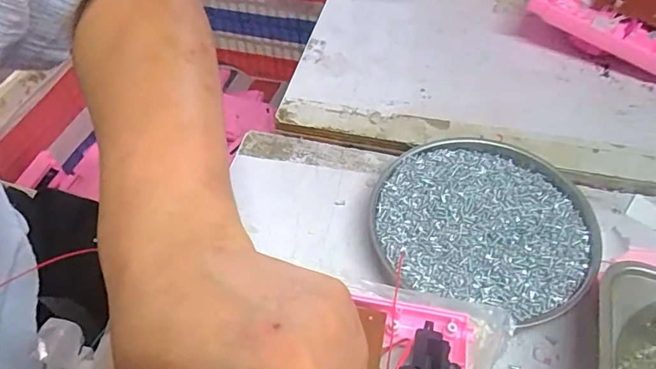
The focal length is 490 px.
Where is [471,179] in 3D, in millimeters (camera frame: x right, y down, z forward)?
(97, -4, 331)

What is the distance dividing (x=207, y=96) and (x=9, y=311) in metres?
0.192

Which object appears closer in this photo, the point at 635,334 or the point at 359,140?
the point at 635,334

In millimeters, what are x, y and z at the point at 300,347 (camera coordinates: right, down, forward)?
(-9, 50, 151)

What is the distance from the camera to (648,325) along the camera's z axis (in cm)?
26.2

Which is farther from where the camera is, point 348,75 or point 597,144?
point 348,75

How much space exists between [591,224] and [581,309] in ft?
0.177

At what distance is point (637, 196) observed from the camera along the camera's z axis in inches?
13.28

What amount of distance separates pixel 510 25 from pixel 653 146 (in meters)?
0.171

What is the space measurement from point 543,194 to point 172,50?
244 mm

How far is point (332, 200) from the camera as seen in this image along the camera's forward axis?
35.1 centimetres

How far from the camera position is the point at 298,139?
38.1 centimetres

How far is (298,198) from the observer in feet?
1.185

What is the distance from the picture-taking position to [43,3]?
0.826ft

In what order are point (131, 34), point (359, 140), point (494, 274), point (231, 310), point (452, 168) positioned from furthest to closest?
point (359, 140), point (452, 168), point (494, 274), point (131, 34), point (231, 310)

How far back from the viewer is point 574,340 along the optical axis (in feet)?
0.907

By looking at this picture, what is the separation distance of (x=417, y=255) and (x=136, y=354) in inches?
7.07

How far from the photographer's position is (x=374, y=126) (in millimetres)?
370

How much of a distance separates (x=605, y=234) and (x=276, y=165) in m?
0.229

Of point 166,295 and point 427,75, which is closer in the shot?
point 166,295

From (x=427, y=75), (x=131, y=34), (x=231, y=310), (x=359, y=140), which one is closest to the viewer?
(x=231, y=310)

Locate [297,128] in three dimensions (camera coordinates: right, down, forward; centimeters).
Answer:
(-2.4, -4.3, 37.9)

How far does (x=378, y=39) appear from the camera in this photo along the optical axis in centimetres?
44.8
